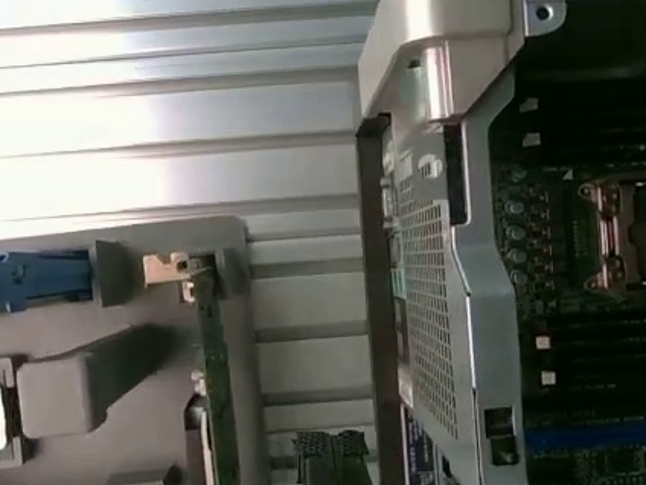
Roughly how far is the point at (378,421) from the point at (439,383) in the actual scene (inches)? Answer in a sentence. Measured in 3D, the distance from the point at (378,421) to the point at (439,383) is 4.5 inches.
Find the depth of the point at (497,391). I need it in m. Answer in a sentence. Measured from the camera, the point at (497,391) is 0.206 meters away.
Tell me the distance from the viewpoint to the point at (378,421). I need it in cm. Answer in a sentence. The distance from the camera to the point at (378,421) is 35.7 centimeters.
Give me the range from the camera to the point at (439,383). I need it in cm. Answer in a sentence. From where the picture was taken, the point at (439,383) is about 25.4 centimeters away.
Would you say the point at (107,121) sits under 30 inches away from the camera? Yes
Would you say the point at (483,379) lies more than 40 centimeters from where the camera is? No
